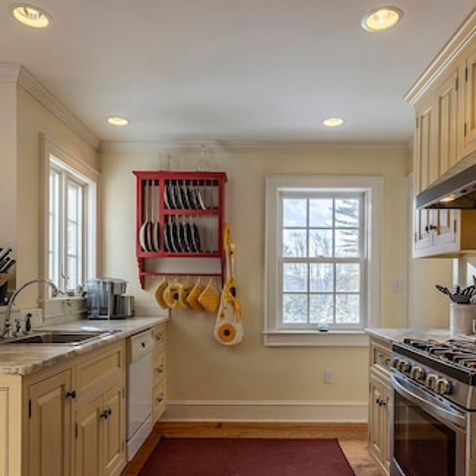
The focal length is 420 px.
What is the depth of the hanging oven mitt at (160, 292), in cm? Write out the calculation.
Opposite edges: (163, 279), (162, 309)
Real span ~ 25.5 cm
Span in pixels = sqrt((163 - 162)**2 + (309 - 279)**2) = 30 px
Distance = focal length * real span / span in pixels = 420 * 25.5 / 30 = 357.0 cm
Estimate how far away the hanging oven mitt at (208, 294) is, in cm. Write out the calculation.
Opposite edges: (210, 280), (210, 313)
Real span ~ 27.5 cm
Span in pixels = 313 - 280 = 33 px
Distance = focal length * real span / span in pixels = 420 * 27.5 / 33 = 350.0 cm
